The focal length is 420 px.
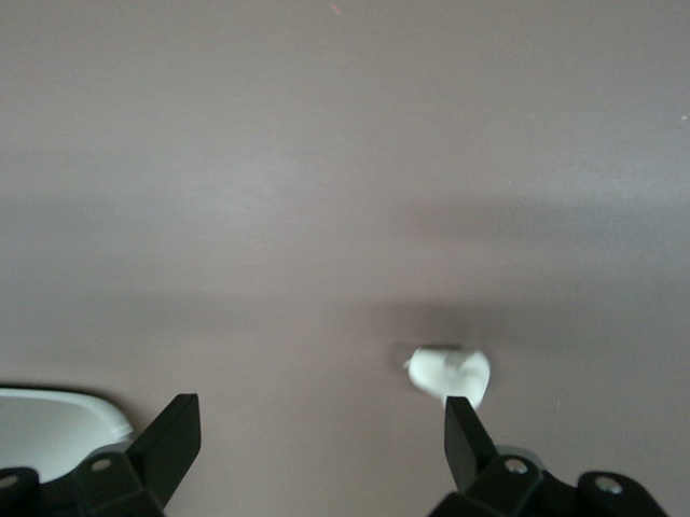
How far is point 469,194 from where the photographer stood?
0.33 metres

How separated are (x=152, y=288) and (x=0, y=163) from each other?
0.16m

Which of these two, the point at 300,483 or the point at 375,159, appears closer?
the point at 375,159

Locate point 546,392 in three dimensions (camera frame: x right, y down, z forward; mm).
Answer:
(164, 107, 344)

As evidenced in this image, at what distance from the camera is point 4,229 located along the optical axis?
35.7cm

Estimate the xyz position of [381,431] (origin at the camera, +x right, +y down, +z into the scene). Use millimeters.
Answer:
(28, 145, 359)

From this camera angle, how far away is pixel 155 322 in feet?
1.18

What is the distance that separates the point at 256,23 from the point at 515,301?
0.30 metres

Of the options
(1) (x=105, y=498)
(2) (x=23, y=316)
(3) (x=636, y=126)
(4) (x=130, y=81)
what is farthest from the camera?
(2) (x=23, y=316)

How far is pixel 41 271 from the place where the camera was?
0.36 meters

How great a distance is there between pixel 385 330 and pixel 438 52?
0.22 m

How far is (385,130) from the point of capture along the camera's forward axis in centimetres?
32.3

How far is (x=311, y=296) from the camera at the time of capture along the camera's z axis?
346 mm

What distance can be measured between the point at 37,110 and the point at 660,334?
0.54 meters

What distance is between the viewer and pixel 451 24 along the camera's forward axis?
309 mm

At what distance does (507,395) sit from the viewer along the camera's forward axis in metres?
0.35

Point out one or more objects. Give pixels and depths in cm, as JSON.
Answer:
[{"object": "bun", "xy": [451, 372], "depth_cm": 33.1}]

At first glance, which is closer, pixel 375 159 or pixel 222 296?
pixel 375 159
